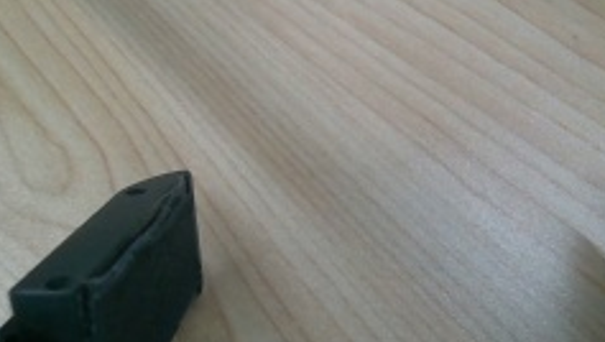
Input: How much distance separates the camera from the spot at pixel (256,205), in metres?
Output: 0.111 m.
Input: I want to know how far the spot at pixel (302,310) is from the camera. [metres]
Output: 0.100 m.
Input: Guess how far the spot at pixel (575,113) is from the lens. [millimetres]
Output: 114 mm.
